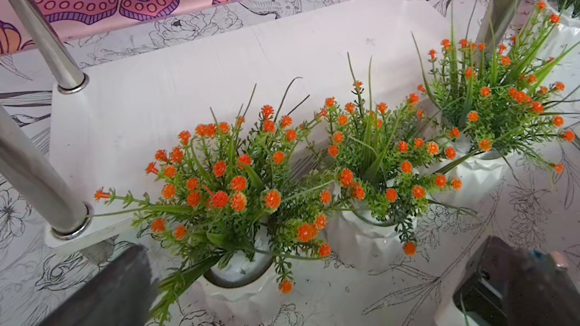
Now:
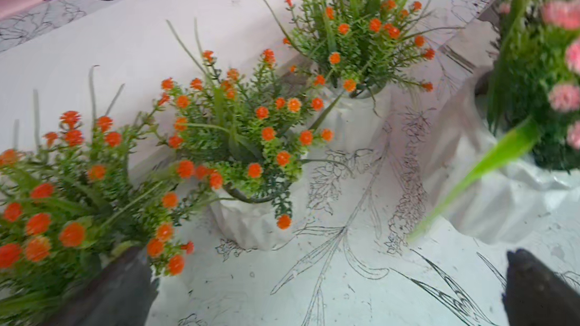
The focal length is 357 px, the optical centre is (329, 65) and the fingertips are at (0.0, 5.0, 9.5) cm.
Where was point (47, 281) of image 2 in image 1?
[227, 229]
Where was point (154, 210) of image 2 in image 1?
[309, 202]
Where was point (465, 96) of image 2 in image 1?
out of view
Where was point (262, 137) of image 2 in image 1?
[398, 168]
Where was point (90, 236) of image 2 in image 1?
[278, 205]
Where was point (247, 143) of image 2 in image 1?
[383, 169]
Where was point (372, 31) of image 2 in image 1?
[515, 101]
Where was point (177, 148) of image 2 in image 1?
[329, 157]
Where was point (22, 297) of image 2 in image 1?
[212, 234]
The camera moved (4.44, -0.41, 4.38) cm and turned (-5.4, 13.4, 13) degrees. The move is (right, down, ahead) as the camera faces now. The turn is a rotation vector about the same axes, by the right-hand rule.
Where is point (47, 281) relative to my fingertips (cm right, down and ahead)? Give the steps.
Match in image 1: (227, 229)
Lens distortion: small
Corrected for the turn = (227, 229) rotated by (5.4, -13.4, -13) degrees = (175, 231)
Disparity in x = 175 - 47 = 128 px
Pixels from centre = 175 - 329 = -154 px
Depth = (focal length · move right - pixels from centre · move ahead) / disparity = (357 · 4.44 - (-154) · 4.38) / 128 = (1585.08 - (-674.52)) / 128 = 2259.6 / 128 = 17.7 cm
Right of the camera ≈ -14.0 cm
Down from the camera ≈ 10.1 cm
Offset = (right, down, depth) - fingertips = (-14.0, 10.1, 17.7) - (0.0, 5.0, 9.5) = (-14.0, 5.1, 8.2) cm
Between the fingers? no
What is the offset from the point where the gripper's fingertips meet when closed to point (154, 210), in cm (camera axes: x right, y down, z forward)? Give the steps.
Match in image 1: (309, 202)
Lens distortion: small
Corrected for the turn = (309, 202) rotated by (5.4, -13.4, -13) degrees = (254, 179)
Disparity in x = 254 - 154 = 100 px
Pixels from centre = 254 - 329 = -75 px
Depth = (focal length · move right - pixels from centre · move ahead) / disparity = (357 · 4.44 - (-75) · 4.38) / 100 = (1585.08 - (-328.5)) / 100 = 1913.58 / 100 = 19.1 cm
Right of the camera ≈ -9.4 cm
Down from the camera ≈ 7.3 cm
Offset = (right, down, depth) - fingertips = (-9.4, 7.3, 19.1) - (0.0, 5.0, 9.5) = (-9.4, 2.3, 9.6) cm
Between the fingers? no
